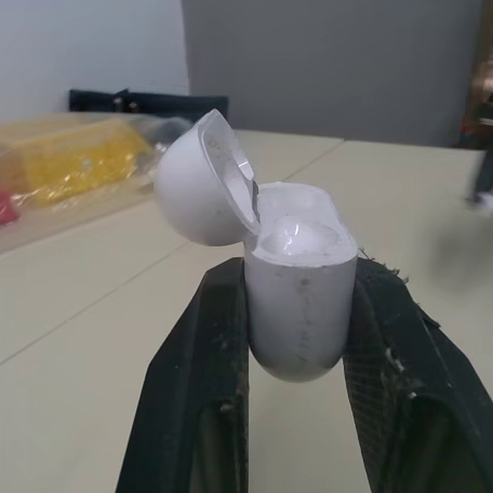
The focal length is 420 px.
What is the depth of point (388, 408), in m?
0.062
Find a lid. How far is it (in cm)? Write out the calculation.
Pixel: (205, 189)
Edges: (181, 137), (234, 243)
Size in pixels = √((234 − 181)² + (243 − 137)²) = 119 px
Physical size ≈ 2.2 cm
Distance from the camera = focal length × physical size ÷ size in pixels = 420 × 2.2 ÷ 119 = 7.8 cm
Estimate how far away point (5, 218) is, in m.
0.409
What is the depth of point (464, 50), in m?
0.809
